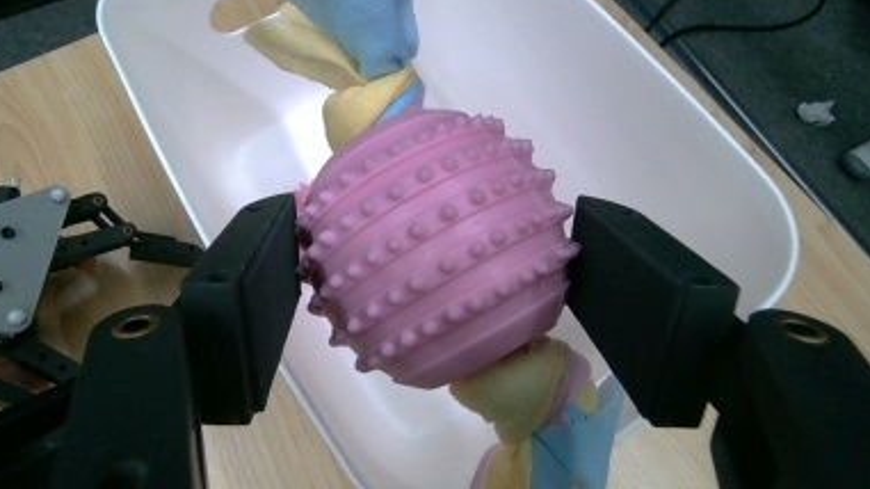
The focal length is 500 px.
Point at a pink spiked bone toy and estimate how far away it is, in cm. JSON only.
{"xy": [439, 250], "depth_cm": 8.3}
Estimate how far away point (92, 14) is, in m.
1.297
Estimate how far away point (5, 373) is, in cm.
23.2
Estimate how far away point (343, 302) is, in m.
0.089
